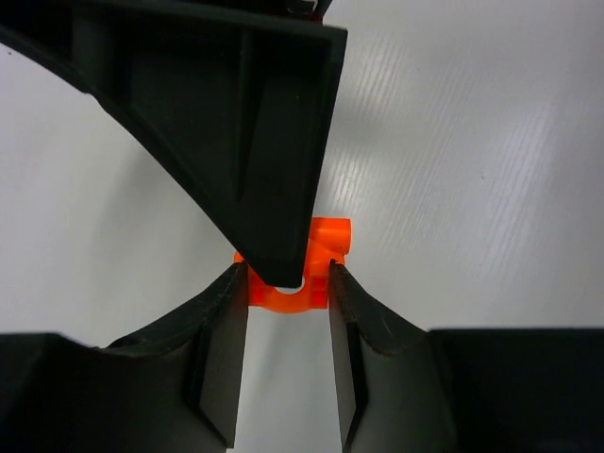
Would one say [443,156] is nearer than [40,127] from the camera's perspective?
Yes

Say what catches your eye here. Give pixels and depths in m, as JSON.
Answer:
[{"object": "lego", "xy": [321, 260], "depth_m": 0.147}]

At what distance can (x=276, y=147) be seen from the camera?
0.109 meters

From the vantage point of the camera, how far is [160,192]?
297 mm

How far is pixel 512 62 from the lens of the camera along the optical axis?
0.919 feet

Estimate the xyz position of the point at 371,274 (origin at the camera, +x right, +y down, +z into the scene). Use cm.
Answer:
(5.0, 3.6, 28.0)

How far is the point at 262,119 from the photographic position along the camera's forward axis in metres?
0.106

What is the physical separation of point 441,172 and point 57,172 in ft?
1.023

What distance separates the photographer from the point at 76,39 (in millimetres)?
88

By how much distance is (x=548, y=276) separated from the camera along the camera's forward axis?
269mm

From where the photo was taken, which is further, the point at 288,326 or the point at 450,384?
the point at 288,326

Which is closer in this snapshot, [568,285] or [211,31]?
[211,31]

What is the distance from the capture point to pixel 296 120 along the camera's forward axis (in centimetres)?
10.6

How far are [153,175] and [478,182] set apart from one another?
10.01 inches

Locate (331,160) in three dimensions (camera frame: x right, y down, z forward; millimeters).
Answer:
(20, -51, 288)

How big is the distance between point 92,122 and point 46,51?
251 mm

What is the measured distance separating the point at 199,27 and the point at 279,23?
0.067 feet

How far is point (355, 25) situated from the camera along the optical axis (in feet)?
0.959
